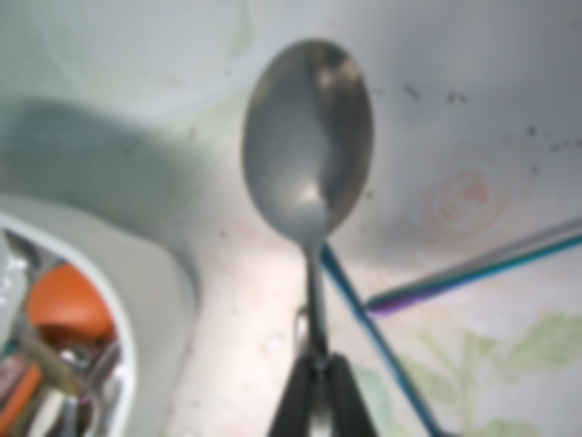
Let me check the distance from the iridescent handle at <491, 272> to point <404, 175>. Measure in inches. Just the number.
3.0
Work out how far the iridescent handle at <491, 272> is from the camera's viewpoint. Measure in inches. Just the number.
5.3
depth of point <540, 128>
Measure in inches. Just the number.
5.0
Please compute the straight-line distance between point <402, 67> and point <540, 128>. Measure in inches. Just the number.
3.3
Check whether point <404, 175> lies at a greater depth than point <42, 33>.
no
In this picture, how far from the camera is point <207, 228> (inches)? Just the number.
6.5
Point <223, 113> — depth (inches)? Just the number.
6.4
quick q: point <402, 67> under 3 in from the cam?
no
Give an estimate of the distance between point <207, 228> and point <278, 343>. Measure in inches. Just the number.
3.3
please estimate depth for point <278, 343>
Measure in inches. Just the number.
6.3
